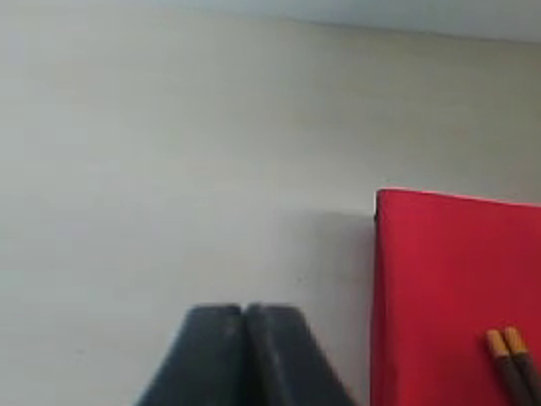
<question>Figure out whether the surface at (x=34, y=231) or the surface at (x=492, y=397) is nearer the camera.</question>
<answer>The surface at (x=492, y=397) is in front.</answer>
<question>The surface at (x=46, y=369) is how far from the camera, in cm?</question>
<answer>Approximately 38 centimeters.</answer>
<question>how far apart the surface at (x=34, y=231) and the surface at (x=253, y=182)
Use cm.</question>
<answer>About 11 centimeters, straight-line.</answer>
